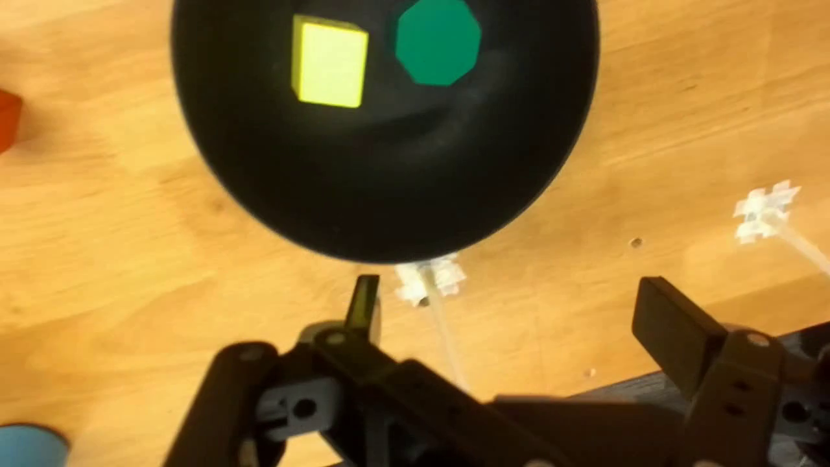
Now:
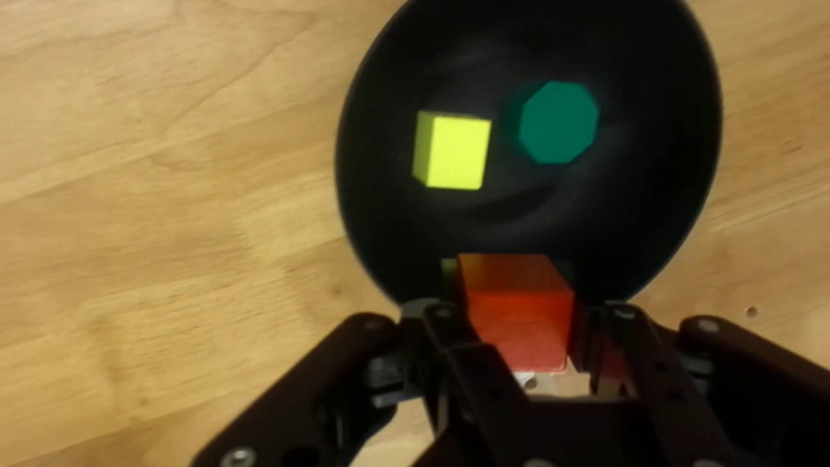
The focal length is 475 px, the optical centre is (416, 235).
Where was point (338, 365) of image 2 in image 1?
on the gripper
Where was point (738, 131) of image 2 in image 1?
[639, 62]
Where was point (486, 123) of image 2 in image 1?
[363, 35]
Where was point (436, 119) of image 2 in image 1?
[305, 24]
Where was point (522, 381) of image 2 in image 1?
[413, 300]
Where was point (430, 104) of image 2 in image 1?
[308, 7]
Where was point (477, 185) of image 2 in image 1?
[356, 103]
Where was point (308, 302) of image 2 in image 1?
[187, 216]
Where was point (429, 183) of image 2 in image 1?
[302, 97]
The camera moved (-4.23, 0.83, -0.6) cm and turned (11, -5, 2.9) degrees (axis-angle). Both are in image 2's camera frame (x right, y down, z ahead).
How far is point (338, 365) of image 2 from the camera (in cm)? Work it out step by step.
Match in image 1: it moves with the camera, so can't triangulate
Estimated depth ≈ 10.3 cm
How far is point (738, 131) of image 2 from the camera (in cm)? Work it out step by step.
Match in image 1: (639, 62)
Lens distortion: small
Corrected for the turn = (639, 62) rotated by (-11, 5, -2.9) degrees = (672, 143)
Shift in x = 672 − 738 = -66 px
Pixels from centre = 672 − 416 = 256 px
Depth = (focal length × move right − pixels from centre × move ahead) / shift = (475 × (-4.23) − 256 × (-0.6)) / (-66) = (-2009.25 − (-153.6)) / (-66) = -1855.65 / (-66) = 28.1 cm
